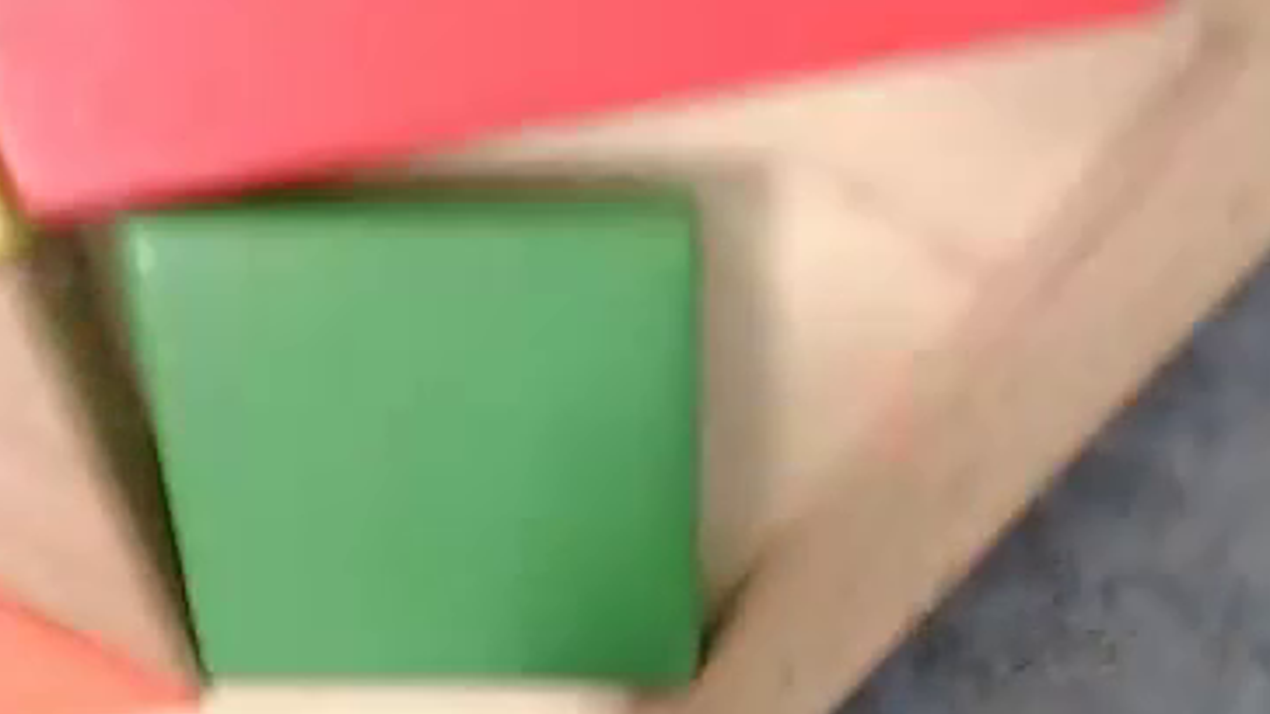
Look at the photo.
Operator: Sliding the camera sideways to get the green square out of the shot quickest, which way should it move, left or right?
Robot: right
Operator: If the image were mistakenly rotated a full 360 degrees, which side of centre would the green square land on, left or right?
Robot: left
